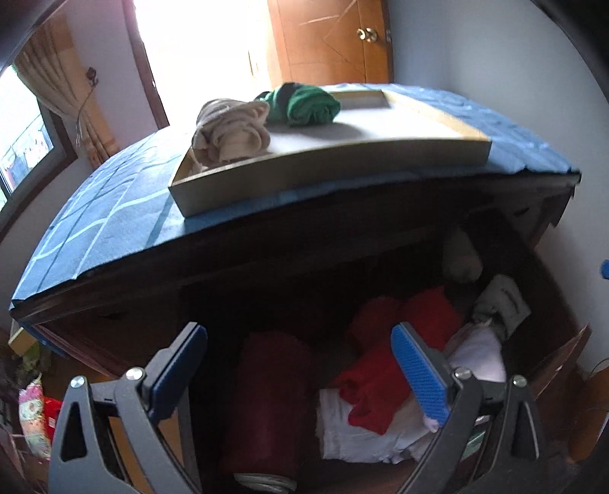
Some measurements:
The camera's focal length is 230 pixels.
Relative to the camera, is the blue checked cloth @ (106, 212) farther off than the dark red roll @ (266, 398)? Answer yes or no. yes
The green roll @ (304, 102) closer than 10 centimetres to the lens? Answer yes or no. no
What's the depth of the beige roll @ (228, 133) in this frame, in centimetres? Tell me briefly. The z-distance from the camera to the beige roll @ (228, 133) is 19.2 centimetres.
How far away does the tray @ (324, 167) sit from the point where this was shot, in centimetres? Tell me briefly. The estimated depth of the tray @ (324, 167) from the camera is 16.0 centimetres.
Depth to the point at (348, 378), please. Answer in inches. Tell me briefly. From where the picture was taken, the point at (348, 378) is about 6.1 inches away.
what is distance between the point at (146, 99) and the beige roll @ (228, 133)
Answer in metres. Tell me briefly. The distance from the point at (146, 99) to the beige roll @ (228, 133) is 1.207 metres.
